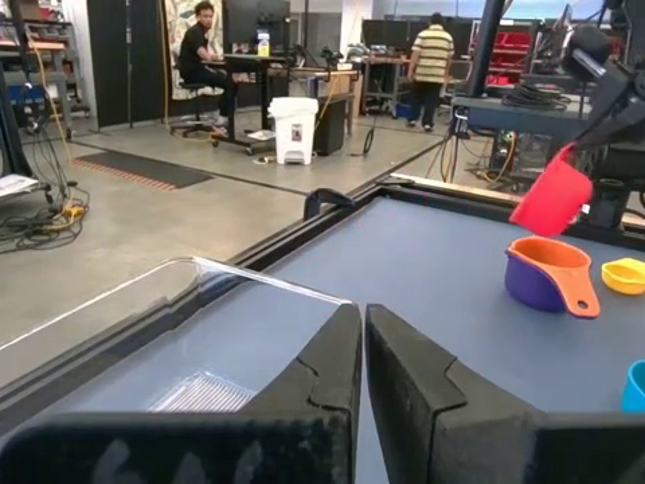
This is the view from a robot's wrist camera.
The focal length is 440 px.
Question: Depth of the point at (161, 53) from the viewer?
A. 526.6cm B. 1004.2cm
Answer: A. 526.6cm

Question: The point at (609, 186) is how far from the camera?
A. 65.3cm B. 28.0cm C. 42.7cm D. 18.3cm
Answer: A. 65.3cm

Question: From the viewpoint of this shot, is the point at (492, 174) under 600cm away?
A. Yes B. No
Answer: A. Yes

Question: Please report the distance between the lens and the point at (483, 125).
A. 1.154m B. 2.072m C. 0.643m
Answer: A. 1.154m

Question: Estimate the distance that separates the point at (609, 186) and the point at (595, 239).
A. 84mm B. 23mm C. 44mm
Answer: A. 84mm

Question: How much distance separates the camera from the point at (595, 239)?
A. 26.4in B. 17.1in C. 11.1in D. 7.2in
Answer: A. 26.4in

